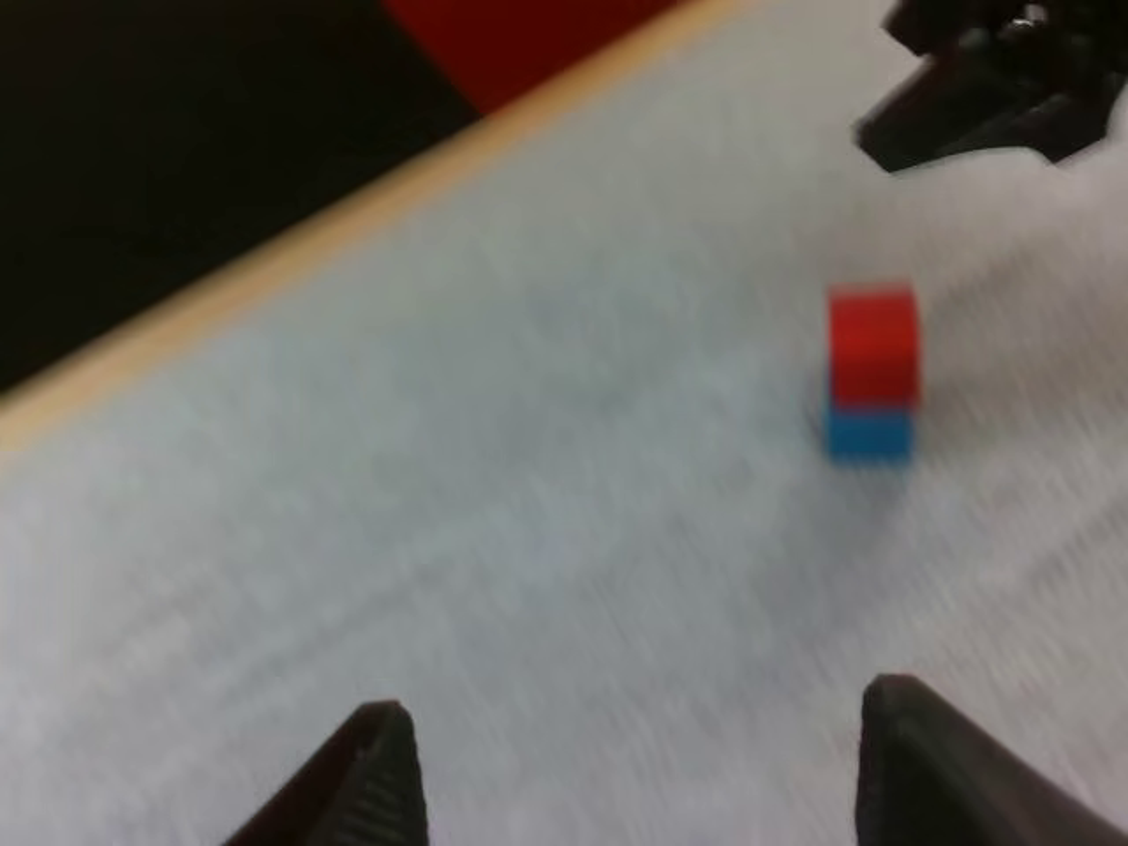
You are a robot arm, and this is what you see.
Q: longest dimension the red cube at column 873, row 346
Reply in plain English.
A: Around 5.8 centimetres long.
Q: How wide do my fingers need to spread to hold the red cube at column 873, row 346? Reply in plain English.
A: 3.8 centimetres
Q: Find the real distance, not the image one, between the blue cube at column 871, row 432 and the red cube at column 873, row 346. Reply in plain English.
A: They're about 4.9 centimetres apart.
